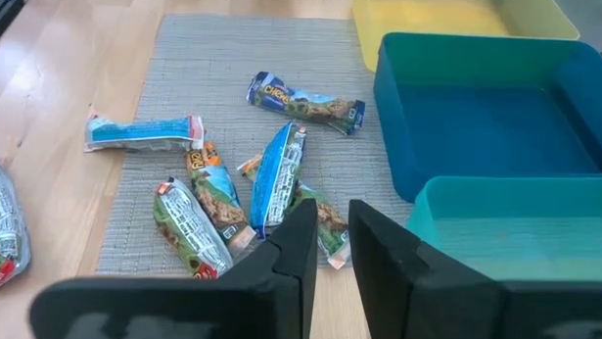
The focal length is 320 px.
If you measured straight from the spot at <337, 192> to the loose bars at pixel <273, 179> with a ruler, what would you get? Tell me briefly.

approx 71 mm

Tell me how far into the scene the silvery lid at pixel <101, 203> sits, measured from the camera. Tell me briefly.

This photo doesn't show any silvery lid.

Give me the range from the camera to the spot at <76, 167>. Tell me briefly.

The depth is 310 mm.

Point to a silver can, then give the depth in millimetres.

I don't see the silver can anywhere in the frame.

